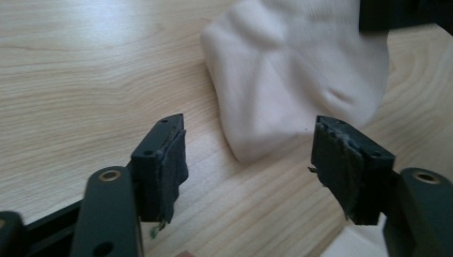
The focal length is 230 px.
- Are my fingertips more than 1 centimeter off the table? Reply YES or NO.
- YES.
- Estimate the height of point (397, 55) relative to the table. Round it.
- It's 0 centimeters up.
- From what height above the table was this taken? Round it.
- The camera is at 12 centimeters.
